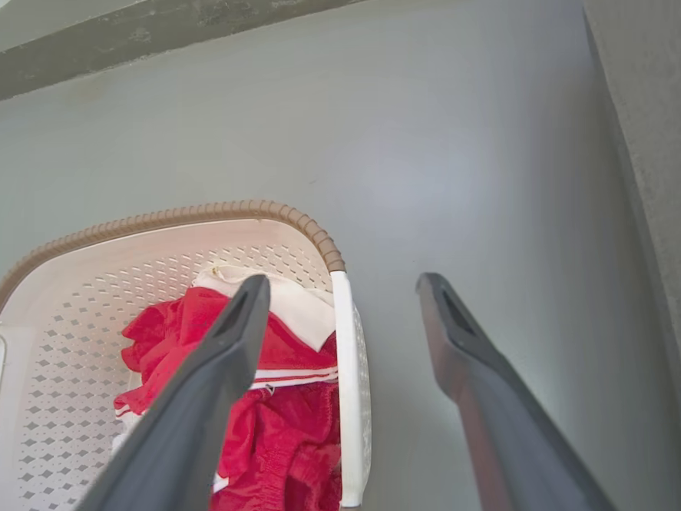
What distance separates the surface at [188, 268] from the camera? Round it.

Looks like 31cm.

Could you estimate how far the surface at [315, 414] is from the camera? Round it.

Roughly 28cm from the viewpoint.

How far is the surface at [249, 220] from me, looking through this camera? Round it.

Roughly 25cm from the viewpoint.

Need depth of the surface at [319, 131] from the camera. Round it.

45cm.

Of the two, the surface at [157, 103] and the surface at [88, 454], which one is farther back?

The surface at [157, 103], it's more distant.

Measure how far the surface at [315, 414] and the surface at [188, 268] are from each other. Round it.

Looks like 15cm.

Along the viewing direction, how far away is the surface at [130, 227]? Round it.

The camera is 25cm from the surface at [130, 227].

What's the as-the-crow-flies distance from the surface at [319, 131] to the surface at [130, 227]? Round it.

approx 26cm

